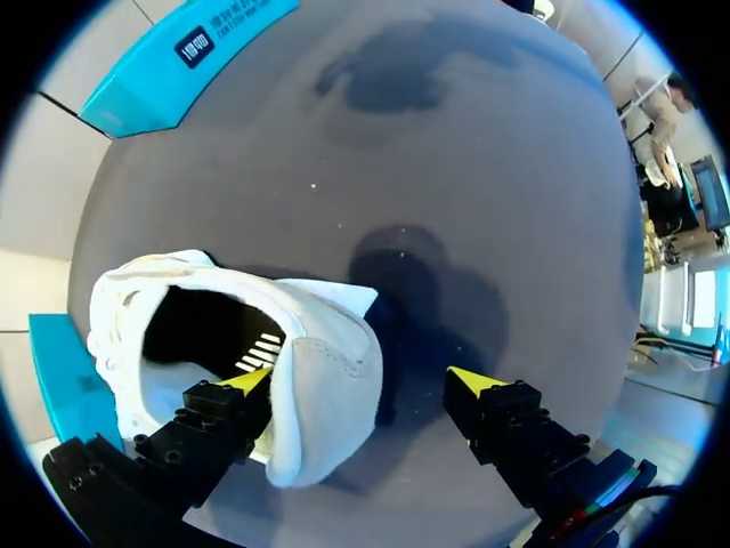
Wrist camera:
Is it point (x=298, y=133) or point (x=560, y=306) that's farther from the camera? Return JSON.
=> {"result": "point (x=298, y=133)"}
How far from the camera would you say point (x=419, y=175) is? (Unit: meters) Return JSON.
=> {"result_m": 0.172}
How far is point (x=354, y=295) from where the picture was taken? (Unit: meters) Return JSON.
=> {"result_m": 0.149}
